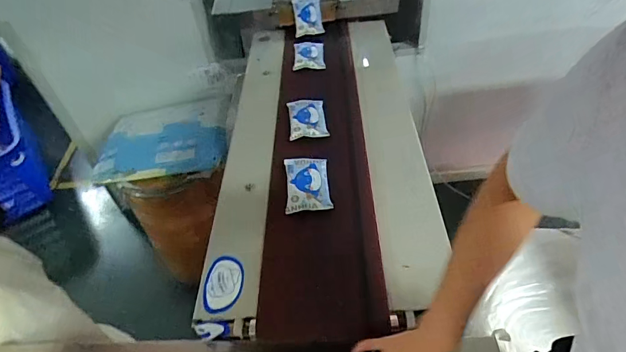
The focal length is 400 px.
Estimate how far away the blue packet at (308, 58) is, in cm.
115.6
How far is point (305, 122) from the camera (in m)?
0.912
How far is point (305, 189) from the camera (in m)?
0.769
